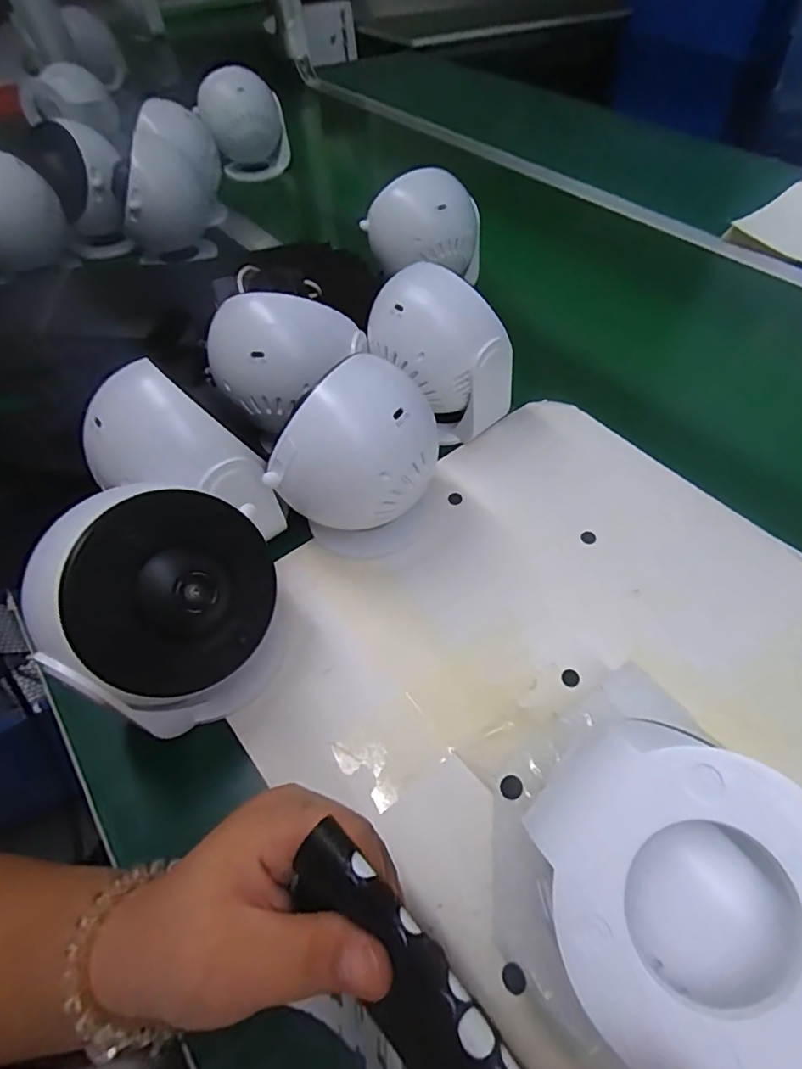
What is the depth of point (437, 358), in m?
0.368
